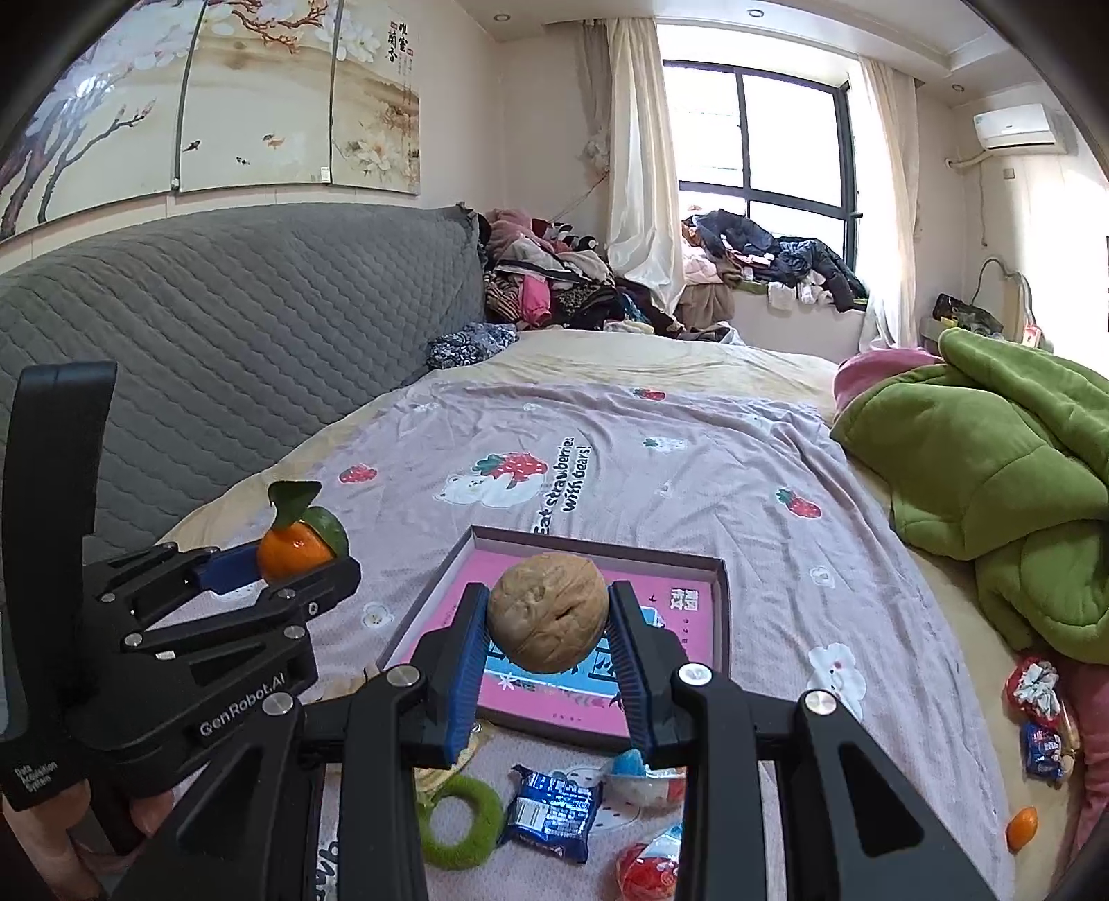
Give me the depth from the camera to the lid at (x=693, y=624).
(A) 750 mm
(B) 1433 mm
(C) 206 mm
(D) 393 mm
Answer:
D
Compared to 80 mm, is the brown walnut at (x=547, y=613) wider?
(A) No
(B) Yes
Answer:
A
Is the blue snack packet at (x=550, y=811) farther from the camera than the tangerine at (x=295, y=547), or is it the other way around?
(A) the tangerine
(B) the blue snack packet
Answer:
B
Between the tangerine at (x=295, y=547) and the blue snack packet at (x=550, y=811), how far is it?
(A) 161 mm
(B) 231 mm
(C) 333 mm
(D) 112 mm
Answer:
B
